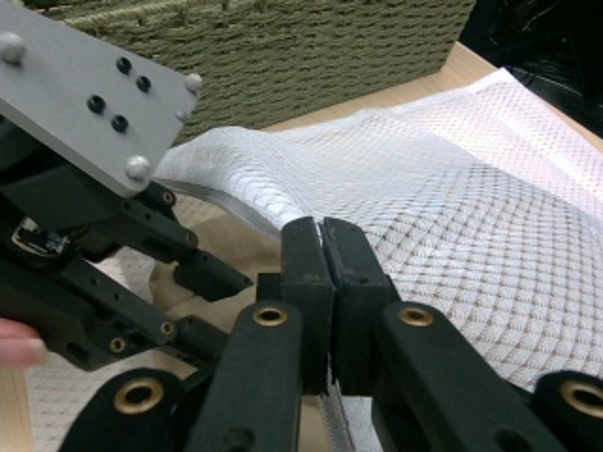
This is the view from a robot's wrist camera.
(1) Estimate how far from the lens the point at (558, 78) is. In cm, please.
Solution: 184 cm.
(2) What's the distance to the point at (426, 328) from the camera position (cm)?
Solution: 7 cm.
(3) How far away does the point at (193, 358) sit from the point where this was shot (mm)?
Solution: 172 mm.
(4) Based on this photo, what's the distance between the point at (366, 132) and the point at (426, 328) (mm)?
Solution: 314 mm.
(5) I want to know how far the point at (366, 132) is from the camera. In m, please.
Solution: 0.36 m.
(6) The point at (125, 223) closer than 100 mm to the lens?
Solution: Nope.
